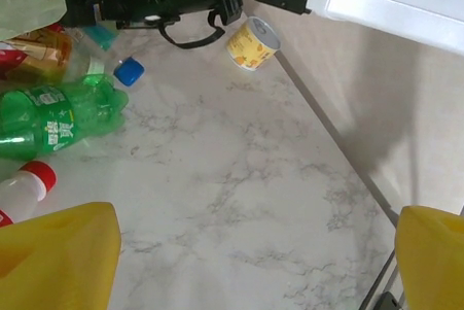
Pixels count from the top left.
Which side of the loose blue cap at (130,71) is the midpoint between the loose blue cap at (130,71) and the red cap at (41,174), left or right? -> left
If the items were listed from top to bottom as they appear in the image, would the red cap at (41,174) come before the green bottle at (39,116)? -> no
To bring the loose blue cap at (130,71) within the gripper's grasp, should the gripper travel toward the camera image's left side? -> yes
